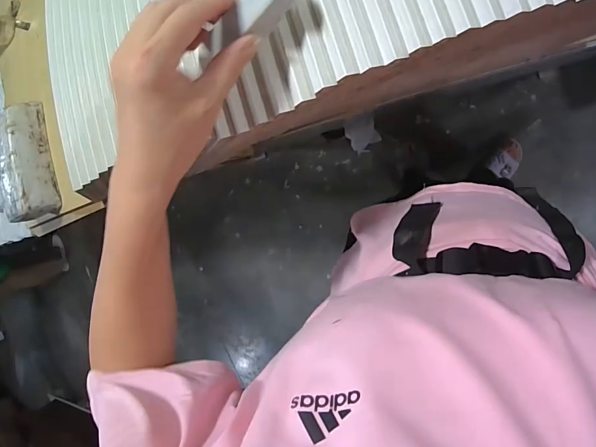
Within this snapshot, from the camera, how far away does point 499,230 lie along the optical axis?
0.337m

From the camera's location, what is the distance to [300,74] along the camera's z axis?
0.881 feet

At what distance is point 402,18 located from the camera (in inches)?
8.99

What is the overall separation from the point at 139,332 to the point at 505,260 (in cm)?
31.1

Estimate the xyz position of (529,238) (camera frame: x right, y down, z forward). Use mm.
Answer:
(212, 20, 328)

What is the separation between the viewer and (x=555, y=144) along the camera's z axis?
42.51 inches

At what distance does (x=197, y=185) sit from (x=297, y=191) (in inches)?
17.43

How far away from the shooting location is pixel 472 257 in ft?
1.024

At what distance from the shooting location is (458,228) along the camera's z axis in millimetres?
349

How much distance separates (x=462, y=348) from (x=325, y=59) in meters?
0.204

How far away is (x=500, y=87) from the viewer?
110.0 cm

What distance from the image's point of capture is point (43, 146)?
2.233ft

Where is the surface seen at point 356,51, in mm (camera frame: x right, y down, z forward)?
(37, -114, 248)

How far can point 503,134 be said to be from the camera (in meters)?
1.134

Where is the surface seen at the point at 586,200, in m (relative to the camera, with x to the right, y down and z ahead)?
(0.946, -0.048, 1.079)

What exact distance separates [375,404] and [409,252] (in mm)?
183

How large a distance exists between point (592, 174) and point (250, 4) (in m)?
1.281
